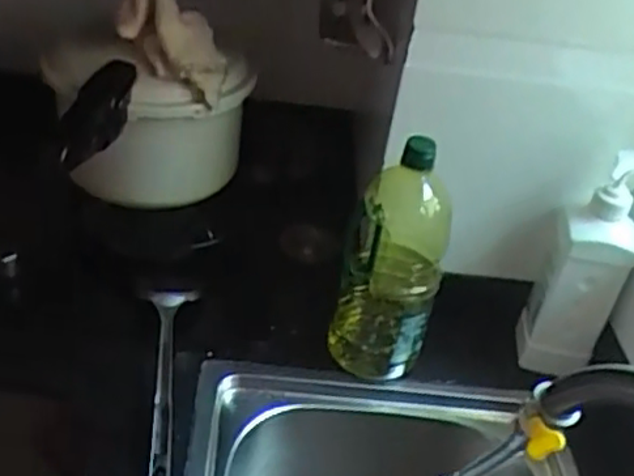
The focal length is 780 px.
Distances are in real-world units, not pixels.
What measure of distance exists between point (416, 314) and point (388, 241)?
93mm

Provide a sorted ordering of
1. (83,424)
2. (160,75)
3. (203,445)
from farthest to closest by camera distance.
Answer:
(83,424)
(160,75)
(203,445)

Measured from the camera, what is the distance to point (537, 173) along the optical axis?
0.974 metres

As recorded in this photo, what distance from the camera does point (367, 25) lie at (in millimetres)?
1062

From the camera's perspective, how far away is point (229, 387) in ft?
2.971

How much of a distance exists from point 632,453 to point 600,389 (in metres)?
0.248

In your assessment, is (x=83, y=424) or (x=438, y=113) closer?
(x=438, y=113)

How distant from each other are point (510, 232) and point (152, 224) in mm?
464

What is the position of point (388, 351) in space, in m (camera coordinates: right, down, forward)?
(0.083, 0.131, 0.910)

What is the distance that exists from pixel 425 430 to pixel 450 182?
0.986 ft

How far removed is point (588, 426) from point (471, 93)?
1.257 feet

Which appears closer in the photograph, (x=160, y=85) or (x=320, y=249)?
(x=160, y=85)

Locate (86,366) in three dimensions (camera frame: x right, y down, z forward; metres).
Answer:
(-0.304, 0.170, 1.020)

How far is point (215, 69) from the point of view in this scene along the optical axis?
3.231 ft

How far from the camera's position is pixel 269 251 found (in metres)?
1.072

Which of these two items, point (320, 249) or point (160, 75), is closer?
point (160, 75)

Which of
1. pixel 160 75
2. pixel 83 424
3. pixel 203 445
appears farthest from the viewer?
pixel 83 424

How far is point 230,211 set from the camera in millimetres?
1056

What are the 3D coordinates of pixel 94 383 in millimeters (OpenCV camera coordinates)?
(-292, 192, 1014)

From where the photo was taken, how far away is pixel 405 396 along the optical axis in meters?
0.932

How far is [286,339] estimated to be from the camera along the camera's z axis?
1.004 metres

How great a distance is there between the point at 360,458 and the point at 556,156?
44.0 cm

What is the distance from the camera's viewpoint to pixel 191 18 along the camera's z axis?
97.4 centimetres
